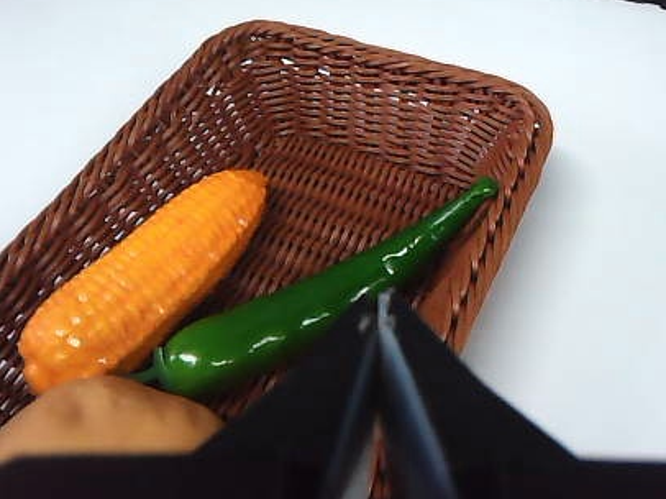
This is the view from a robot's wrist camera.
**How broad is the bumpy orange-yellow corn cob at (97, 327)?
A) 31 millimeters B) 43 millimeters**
B) 43 millimeters

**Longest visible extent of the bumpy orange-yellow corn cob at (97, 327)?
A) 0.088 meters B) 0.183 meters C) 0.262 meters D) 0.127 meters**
D) 0.127 meters

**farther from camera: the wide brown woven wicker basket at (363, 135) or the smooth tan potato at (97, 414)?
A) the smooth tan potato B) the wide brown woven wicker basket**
B) the wide brown woven wicker basket

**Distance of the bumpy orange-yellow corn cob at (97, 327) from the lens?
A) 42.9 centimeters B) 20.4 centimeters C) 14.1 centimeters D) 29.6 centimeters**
D) 29.6 centimeters

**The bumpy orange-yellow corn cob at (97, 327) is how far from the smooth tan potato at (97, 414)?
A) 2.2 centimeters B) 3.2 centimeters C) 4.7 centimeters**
C) 4.7 centimeters

